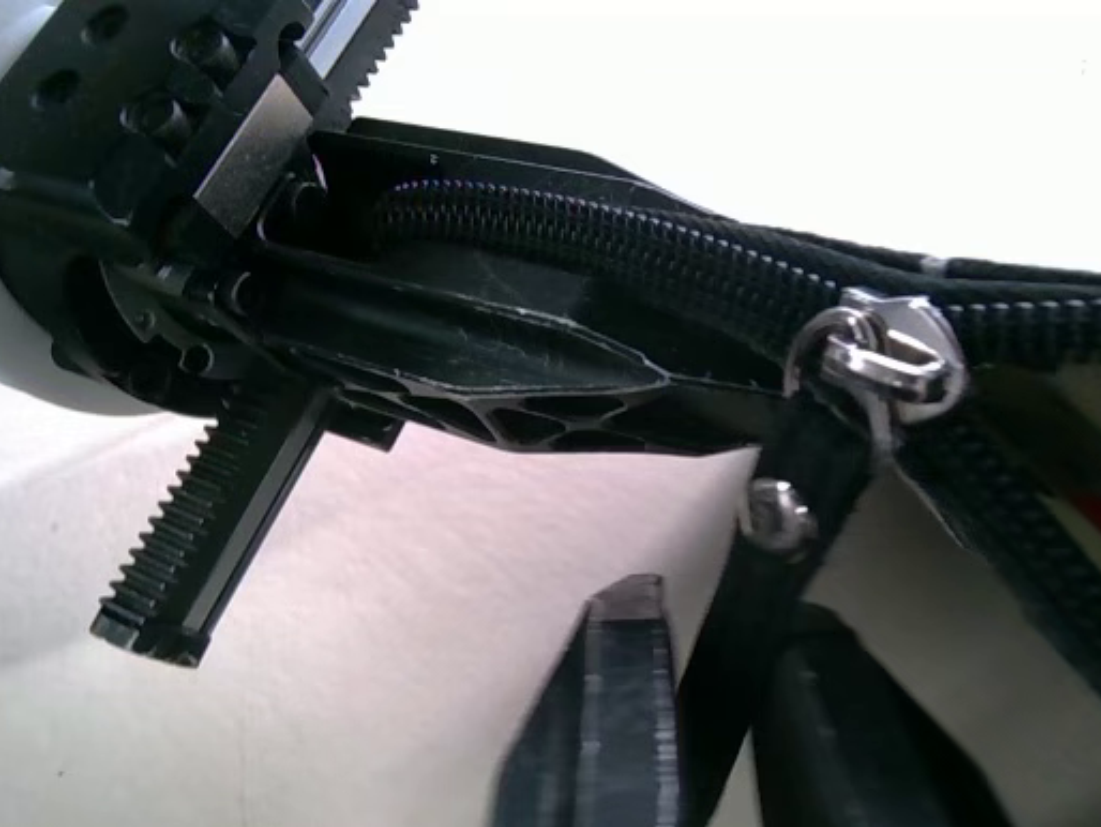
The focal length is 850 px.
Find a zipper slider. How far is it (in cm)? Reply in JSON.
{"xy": [890, 352], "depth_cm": 6.6}
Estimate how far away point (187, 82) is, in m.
0.088
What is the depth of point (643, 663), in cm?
7.4
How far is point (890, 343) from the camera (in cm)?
6.6
